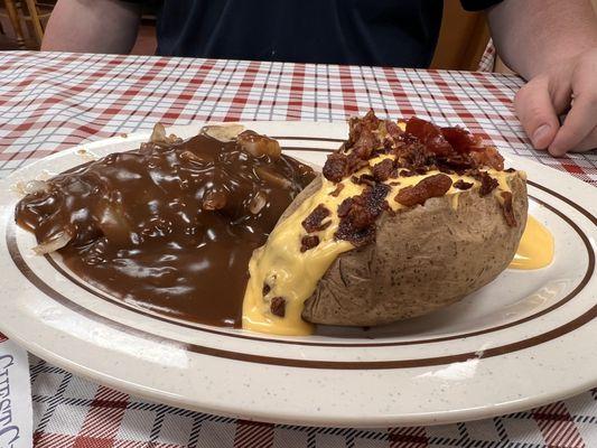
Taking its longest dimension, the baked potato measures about 14.2 cm.
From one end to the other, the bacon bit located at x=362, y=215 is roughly 3.0 cm.
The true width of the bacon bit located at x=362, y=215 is 1.7 cm.
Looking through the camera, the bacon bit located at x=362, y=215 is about 38.0 cm away.
